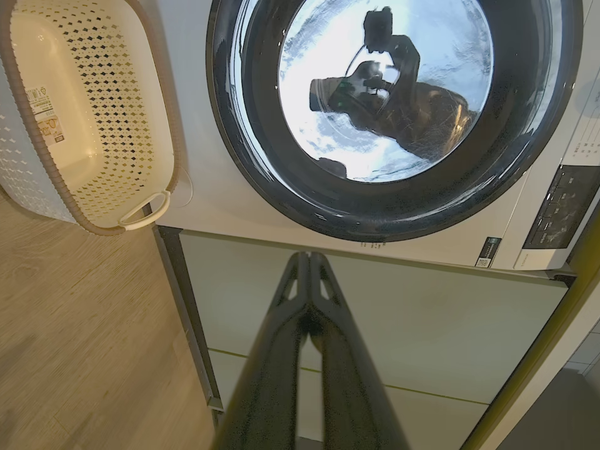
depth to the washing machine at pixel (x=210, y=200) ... 621 mm
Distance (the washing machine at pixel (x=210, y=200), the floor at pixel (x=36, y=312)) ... 331 mm
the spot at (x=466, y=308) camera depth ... 605 mm
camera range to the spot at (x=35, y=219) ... 460 mm
